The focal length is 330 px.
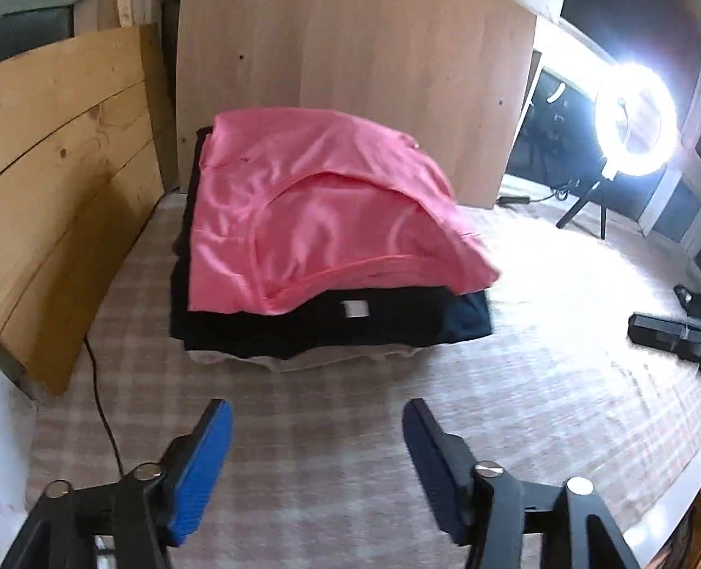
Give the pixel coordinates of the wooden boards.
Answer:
[26, 177]

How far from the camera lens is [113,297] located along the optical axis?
0.920 ft

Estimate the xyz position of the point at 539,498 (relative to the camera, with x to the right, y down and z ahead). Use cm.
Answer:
(5.0, 5.1, 6.1)

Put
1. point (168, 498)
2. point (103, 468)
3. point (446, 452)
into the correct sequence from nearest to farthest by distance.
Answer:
point (168, 498)
point (446, 452)
point (103, 468)

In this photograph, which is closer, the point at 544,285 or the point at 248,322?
the point at 248,322

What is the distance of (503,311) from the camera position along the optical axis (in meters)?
0.376

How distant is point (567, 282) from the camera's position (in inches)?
18.26

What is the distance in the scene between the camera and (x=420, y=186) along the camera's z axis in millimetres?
238

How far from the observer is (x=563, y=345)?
0.359 m

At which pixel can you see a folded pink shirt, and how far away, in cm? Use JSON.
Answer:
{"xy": [313, 210], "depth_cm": 20.2}

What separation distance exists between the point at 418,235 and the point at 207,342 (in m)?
0.155

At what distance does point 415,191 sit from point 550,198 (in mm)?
667

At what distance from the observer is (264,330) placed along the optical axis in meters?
0.208

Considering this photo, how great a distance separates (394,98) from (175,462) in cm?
47.1

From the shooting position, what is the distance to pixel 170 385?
0.767ft

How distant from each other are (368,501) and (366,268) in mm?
165

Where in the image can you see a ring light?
(635, 120)

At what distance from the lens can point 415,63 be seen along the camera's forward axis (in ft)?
1.242

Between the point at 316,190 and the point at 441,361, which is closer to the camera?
the point at 316,190

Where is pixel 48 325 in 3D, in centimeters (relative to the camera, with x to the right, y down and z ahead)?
(-24.6, 2.7, 18.8)
